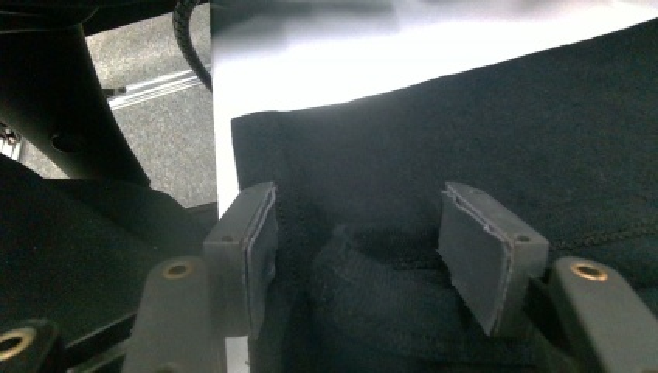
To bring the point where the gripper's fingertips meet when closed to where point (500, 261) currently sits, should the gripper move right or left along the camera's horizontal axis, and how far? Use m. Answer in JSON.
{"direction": "right", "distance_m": 0.027}

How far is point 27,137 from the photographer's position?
10.83 inches

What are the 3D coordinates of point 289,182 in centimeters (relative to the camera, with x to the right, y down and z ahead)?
(-1.3, -0.1, 11.2)

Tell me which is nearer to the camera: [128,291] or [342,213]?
[342,213]

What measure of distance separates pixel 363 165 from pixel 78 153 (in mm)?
288

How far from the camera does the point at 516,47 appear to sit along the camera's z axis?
0.15 m

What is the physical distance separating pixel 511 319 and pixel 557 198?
5.2 centimetres

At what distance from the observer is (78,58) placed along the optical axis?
0.24 metres

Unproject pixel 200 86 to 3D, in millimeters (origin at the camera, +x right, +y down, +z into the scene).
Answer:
(-446, -353, 1181)

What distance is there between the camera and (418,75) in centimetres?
14.8

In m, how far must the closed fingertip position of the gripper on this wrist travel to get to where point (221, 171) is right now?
0.05

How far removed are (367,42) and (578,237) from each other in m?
0.12

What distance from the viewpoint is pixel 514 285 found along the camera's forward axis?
0.224 feet

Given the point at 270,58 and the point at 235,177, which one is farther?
the point at 270,58

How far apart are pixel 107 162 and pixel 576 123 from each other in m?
0.35

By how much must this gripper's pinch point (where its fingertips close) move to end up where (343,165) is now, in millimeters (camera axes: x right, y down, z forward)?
(-3, -16, 6)

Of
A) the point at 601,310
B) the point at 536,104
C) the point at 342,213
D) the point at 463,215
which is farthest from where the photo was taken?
the point at 536,104

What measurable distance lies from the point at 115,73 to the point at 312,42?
1.40 m

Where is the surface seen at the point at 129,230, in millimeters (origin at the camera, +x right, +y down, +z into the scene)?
(-122, 27, 206)

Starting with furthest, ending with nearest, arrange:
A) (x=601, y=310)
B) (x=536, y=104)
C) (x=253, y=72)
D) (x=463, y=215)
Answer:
(x=253, y=72) → (x=536, y=104) → (x=463, y=215) → (x=601, y=310)

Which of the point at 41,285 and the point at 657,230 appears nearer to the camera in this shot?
the point at 657,230

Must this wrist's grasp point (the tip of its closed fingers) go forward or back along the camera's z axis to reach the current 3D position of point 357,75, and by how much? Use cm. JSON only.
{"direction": "forward", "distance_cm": 4.1}

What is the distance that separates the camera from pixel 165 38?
1.34 metres

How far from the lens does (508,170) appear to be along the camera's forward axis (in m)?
0.11

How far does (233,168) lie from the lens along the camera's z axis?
0.12m

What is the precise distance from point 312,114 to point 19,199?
0.19 m

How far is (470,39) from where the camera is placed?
0.518 ft
